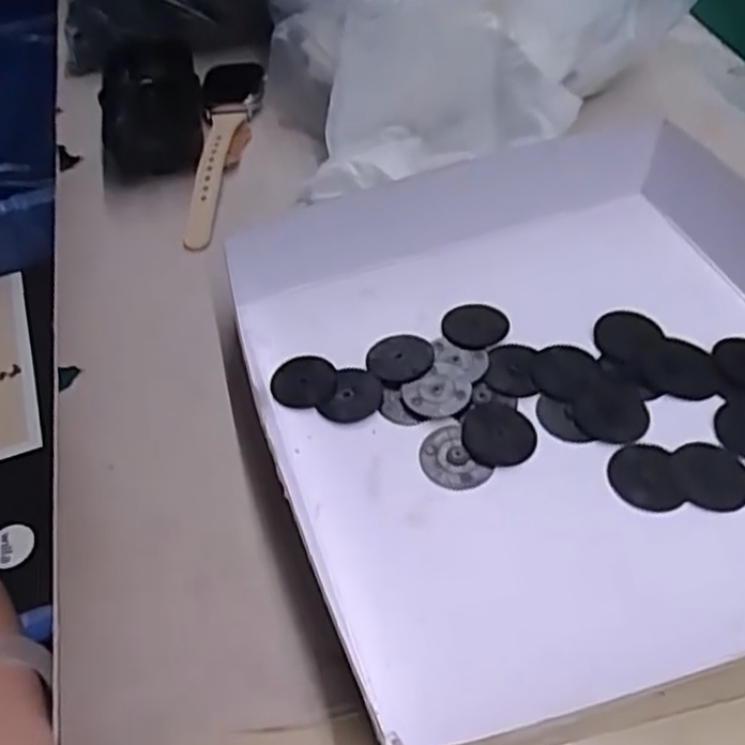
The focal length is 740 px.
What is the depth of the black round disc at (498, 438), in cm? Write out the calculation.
Edges: (461, 435), (536, 435)
True size ≈ 2.8 cm
Size in pixels = 536 - 461 = 75 px
Distance from the camera = focal length · true size / size in pixels = 740 · 2.8 / 75 = 27.6 cm
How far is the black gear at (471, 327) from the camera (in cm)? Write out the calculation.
Edges: (440, 327), (509, 327)
True size ≈ 2.9 cm
Size in pixels = 509 - 440 = 69 px
Distance from the camera = focal length · true size / size in pixels = 740 · 2.9 / 69 = 31.1 cm
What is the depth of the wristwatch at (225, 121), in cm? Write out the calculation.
Edges: (227, 64), (204, 248)
True size ≈ 10.0 cm
Size in pixels = √((227 - 204)² + (248 - 64)²) = 185 px
Distance from the camera = focal length · true size / size in pixels = 740 · 10.0 / 185 = 40.0 cm
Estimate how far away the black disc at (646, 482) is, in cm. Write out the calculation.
Edges: (607, 478), (676, 478)
True size ≈ 2.4 cm
Size in pixels = 676 - 607 = 69 px
Distance from the camera = focal length · true size / size in pixels = 740 · 2.4 / 69 = 25.7 cm
